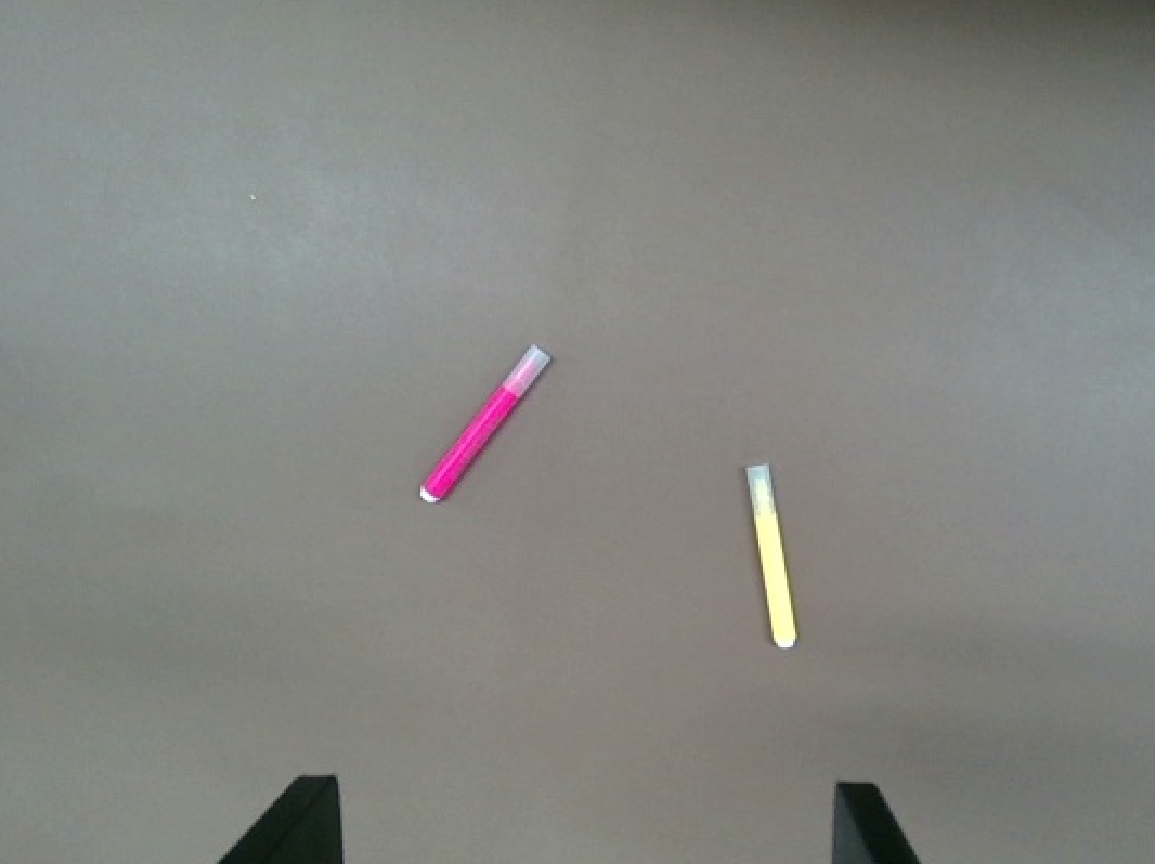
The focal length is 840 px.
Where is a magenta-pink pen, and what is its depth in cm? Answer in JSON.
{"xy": [445, 475], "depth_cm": 58.5}
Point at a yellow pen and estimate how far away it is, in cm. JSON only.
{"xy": [759, 475], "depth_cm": 58.8}
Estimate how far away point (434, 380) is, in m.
0.586
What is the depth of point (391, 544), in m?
0.602
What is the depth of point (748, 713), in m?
0.614
